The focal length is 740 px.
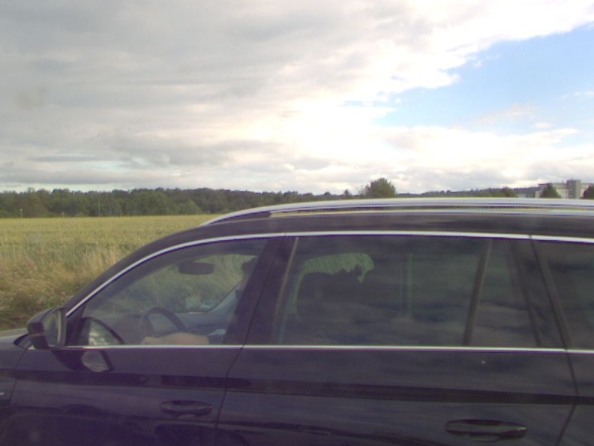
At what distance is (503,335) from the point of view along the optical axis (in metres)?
2.35

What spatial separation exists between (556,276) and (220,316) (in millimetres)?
2440

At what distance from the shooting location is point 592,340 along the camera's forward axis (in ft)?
7.07

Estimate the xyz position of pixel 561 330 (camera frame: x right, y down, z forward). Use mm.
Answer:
(773, 310, 2287)

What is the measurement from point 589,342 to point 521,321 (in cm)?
21

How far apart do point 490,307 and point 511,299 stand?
14cm

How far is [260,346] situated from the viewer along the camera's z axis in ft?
13.2

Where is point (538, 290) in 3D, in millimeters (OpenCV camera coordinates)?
(765, 214, 2472)

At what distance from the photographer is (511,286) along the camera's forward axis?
2381 millimetres

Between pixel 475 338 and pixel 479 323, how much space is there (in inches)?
1.9

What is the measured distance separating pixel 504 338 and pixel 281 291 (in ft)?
2.59

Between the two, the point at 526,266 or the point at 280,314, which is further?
the point at 280,314

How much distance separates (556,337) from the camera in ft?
7.18

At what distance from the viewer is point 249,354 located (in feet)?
13.8

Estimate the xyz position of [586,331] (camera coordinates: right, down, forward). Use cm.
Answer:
(80, 30, 218)

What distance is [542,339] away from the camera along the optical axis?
7.48 ft

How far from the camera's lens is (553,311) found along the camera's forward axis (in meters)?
2.40

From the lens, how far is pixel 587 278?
7.62 feet

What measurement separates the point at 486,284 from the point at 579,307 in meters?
0.26
